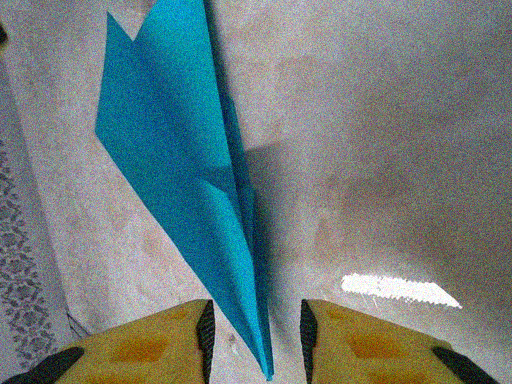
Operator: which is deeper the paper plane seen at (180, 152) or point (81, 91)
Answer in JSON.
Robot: {"value": "point (81, 91)"}
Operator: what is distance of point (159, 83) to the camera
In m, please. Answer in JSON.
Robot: {"value_m": 0.172}
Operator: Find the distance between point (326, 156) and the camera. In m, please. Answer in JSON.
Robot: {"value_m": 0.118}
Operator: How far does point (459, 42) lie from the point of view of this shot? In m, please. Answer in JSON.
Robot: {"value_m": 0.081}
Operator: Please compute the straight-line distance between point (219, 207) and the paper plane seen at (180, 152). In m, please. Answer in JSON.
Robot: {"value_m": 0.038}
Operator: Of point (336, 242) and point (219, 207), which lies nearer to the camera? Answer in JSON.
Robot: {"value": "point (336, 242)"}
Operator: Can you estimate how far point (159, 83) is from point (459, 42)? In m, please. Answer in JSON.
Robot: {"value_m": 0.141}
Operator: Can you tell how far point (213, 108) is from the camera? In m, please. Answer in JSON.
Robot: {"value_m": 0.150}
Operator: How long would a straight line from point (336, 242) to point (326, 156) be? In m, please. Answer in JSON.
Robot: {"value_m": 0.033}
